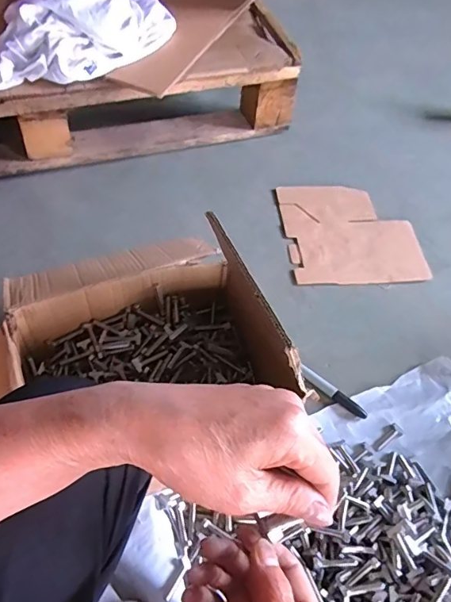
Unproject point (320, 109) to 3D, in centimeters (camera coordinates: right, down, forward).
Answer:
(23.6, -48.1, 126.5)

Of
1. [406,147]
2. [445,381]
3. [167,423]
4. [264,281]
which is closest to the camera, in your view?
[167,423]

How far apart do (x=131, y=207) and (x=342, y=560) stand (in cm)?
73.8

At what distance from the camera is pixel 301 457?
221mm

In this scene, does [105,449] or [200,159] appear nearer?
[105,449]

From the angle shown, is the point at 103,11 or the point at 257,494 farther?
the point at 103,11

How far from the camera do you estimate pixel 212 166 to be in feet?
3.459

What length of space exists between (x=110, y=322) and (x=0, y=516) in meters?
0.469

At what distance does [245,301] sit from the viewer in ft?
2.238

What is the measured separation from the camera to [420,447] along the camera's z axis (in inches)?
28.45

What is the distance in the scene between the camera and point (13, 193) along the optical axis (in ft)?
3.149

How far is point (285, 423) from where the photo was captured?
8.57 inches

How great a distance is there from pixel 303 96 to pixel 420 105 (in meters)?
0.306

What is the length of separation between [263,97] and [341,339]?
574mm

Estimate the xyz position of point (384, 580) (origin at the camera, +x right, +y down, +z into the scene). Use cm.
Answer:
(19.4, 34.5, 56.7)

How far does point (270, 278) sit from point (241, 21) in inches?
23.42

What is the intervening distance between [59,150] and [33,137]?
57mm

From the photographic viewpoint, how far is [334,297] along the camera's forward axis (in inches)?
34.97

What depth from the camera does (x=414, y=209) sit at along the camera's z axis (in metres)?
1.078

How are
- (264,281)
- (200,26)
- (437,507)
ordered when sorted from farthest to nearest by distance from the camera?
(200,26)
(264,281)
(437,507)

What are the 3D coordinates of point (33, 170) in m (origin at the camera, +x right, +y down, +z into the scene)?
(-0.416, -0.278, 0.997)

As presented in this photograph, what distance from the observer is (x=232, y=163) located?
107.3cm

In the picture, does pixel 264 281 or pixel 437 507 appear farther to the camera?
pixel 264 281
